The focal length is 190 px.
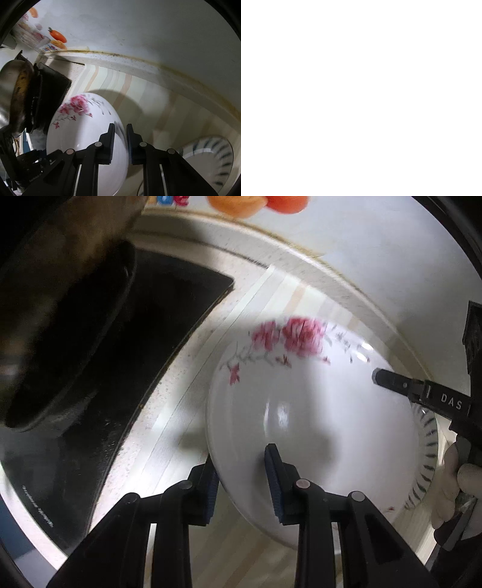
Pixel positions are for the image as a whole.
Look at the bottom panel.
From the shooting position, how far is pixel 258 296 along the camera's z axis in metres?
0.23

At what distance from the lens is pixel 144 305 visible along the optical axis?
187mm

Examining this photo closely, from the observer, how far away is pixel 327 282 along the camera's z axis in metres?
0.22

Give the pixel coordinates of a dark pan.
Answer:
[57,323]

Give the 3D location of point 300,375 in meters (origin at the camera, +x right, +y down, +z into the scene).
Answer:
(0.053, -0.023, 0.164)

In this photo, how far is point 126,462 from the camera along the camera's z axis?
16.0 centimetres

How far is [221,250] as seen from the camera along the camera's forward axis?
0.24 meters

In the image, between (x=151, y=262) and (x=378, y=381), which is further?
(x=151, y=262)

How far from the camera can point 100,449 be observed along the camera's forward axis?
5.97 inches

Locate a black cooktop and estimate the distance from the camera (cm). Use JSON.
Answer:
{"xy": [145, 353], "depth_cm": 18.1}

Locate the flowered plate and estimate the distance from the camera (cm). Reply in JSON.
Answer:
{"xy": [313, 425], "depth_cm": 16.3}

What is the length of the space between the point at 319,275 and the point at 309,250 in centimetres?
4.5

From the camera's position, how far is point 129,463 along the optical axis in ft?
0.53

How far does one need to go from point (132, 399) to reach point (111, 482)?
98mm

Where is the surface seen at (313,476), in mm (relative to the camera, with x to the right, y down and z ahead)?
(66, 71, 153)

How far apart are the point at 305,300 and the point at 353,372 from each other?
149 millimetres

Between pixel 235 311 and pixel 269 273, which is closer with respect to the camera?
pixel 235 311

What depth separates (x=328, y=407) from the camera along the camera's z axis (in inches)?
6.60

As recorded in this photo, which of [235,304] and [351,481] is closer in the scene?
[351,481]

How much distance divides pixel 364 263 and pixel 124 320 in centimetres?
33.0
